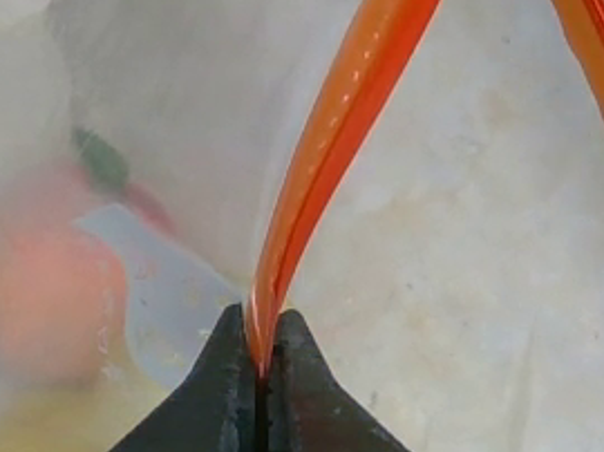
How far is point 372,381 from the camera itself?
1.253ft

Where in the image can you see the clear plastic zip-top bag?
(186, 63)

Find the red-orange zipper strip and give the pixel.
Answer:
[397,19]

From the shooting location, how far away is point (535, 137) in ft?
1.405

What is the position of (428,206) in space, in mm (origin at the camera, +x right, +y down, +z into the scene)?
(58, -9, 407)

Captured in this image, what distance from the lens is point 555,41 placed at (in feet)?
1.449

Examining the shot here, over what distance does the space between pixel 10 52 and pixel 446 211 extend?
20.9cm

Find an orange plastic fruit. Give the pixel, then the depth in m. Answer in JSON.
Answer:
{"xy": [52, 298], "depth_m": 0.357}

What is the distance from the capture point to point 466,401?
1.279ft

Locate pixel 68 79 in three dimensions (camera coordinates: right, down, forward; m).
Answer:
(-0.103, -0.064, 0.380)

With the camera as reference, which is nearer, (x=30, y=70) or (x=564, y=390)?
(x=30, y=70)

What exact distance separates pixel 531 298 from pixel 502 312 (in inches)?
0.64

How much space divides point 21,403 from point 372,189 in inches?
7.03

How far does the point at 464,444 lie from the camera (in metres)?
0.385

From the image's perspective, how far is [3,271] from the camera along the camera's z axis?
35.6 cm

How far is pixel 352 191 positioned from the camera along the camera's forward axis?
40.0cm

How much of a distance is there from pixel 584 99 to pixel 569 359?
0.422 feet

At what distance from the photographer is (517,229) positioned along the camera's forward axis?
1.361 ft
